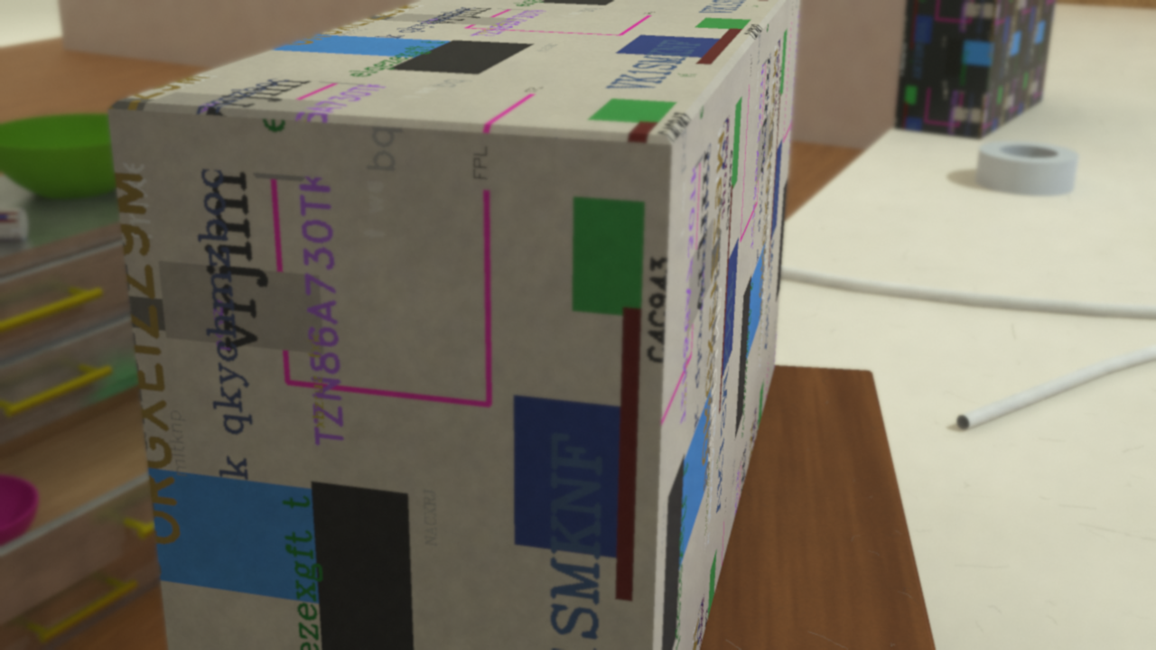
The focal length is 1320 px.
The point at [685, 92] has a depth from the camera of 0.161 meters.
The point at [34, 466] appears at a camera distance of 1.445 meters.
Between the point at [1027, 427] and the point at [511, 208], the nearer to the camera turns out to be the point at [511, 208].
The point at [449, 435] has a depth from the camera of 0.156 meters.
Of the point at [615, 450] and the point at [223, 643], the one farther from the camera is the point at [223, 643].
